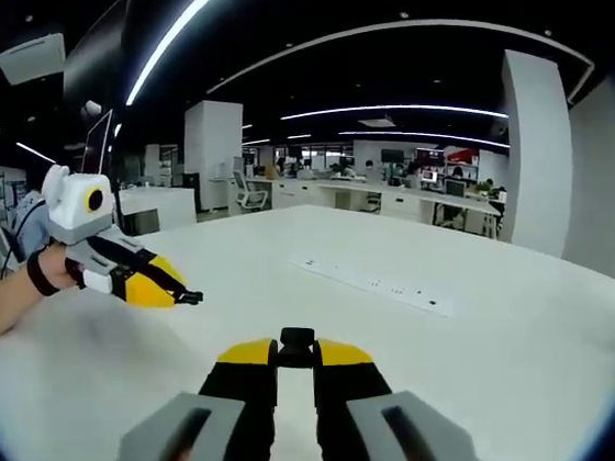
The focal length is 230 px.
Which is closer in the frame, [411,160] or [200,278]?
[200,278]

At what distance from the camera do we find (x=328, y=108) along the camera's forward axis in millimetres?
4263

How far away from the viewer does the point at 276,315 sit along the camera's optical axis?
0.27 m

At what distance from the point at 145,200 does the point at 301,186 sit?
1.76m

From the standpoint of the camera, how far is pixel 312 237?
0.60 metres

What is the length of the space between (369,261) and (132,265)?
39.9 centimetres

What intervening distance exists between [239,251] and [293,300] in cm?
21.5

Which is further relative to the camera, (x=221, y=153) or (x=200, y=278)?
(x=221, y=153)

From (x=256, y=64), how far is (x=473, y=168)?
4715mm

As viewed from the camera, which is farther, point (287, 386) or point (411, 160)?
point (411, 160)

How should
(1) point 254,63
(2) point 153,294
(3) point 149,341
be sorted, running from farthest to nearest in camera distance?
(1) point 254,63, (3) point 149,341, (2) point 153,294

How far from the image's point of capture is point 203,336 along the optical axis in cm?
21.8

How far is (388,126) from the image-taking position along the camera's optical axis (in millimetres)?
4399

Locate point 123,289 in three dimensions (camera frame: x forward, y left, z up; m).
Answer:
(0.135, 0.142, -0.044)

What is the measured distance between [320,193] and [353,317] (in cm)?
246.5

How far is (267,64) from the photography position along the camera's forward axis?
9.355 ft

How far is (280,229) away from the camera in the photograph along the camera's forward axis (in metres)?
0.67

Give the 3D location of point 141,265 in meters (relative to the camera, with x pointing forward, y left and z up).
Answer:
(0.161, 0.142, -0.028)

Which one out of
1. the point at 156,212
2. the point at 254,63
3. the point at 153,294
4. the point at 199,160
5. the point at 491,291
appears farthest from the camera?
the point at 199,160

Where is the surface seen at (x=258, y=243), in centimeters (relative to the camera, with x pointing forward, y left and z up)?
(53.6, 11.4, -2.9)

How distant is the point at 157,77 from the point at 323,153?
11.415 ft

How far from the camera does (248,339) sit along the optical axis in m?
0.22

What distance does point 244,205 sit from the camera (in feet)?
10.34
